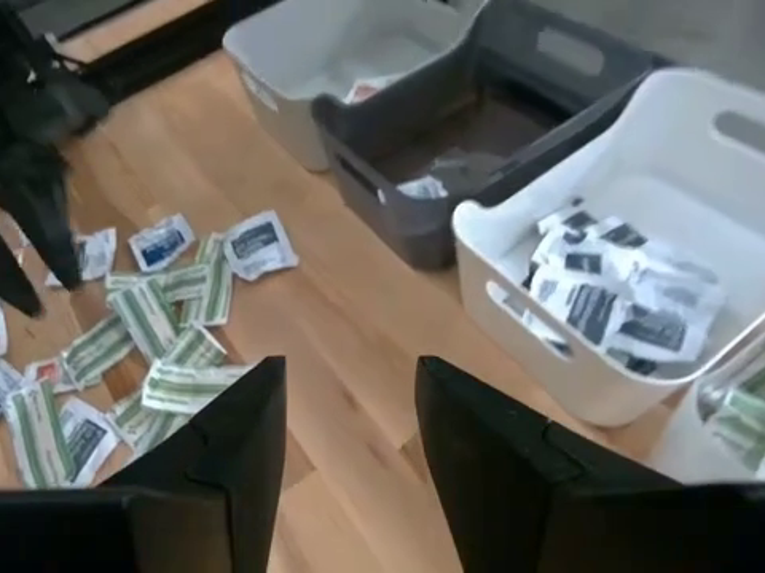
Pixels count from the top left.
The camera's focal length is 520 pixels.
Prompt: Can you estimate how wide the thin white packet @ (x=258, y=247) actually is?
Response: Maybe 4.9 cm.

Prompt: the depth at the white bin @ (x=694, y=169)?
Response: 34.0 cm or so.

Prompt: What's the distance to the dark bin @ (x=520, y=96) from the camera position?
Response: Roughly 43.4 cm from the viewpoint.

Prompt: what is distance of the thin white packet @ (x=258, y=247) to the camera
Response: Maybe 39.7 cm.

